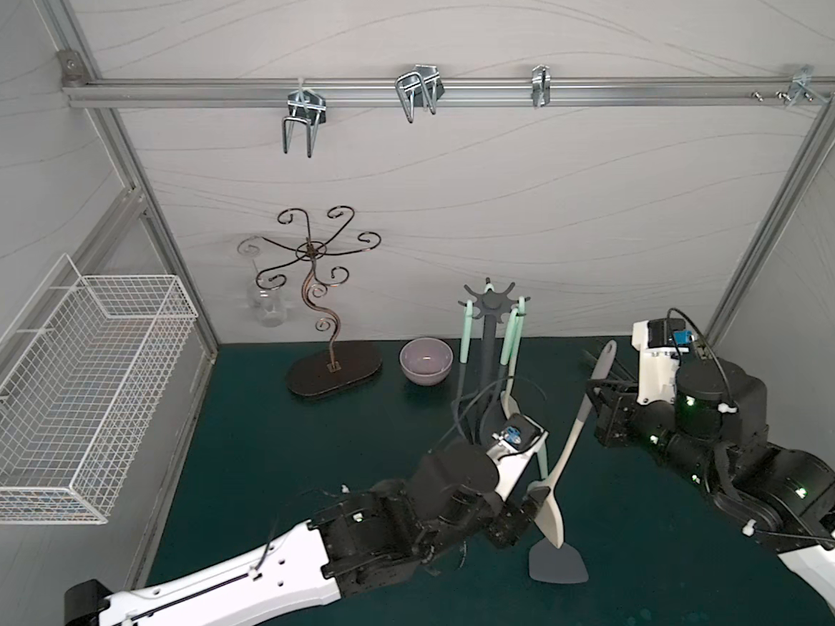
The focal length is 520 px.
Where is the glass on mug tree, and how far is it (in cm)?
(265, 300), 101.4 cm
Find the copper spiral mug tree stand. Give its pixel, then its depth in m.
(329, 375), 1.148 m
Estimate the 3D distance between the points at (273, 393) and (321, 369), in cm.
11.6
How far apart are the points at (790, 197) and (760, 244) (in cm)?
10.2
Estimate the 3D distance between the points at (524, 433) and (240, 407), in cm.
75.3
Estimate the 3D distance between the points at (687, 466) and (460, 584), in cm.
49.6
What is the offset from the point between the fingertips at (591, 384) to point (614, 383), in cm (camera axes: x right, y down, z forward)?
0.7, 0.0, -7.0
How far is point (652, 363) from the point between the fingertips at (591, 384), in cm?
11.0
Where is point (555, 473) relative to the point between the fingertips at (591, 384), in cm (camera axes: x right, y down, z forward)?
-3.3, 12.1, 5.6
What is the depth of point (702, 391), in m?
0.450
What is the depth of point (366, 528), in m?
0.467
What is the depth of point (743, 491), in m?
0.453
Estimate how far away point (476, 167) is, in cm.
92.1
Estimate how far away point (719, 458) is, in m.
0.455
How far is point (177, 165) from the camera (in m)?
0.932
